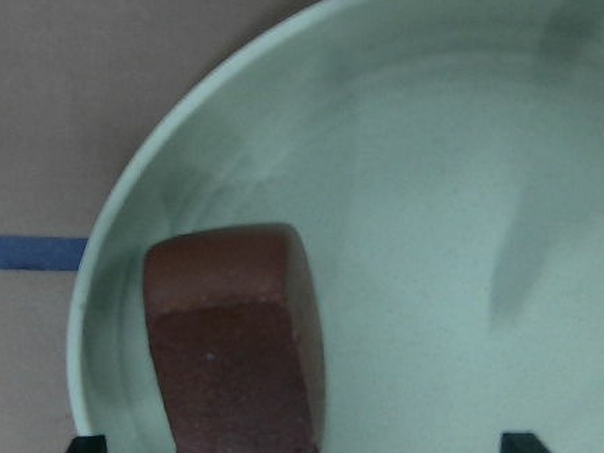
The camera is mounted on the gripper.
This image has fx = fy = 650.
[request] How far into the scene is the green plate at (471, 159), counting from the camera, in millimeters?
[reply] 163 mm
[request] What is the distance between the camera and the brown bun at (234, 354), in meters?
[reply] 0.130 m
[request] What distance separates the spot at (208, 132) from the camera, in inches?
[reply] 5.4 in
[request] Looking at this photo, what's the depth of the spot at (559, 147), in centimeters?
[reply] 16.4 cm
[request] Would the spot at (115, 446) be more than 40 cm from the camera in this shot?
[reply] No
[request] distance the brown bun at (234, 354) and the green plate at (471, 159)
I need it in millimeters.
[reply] 77 mm
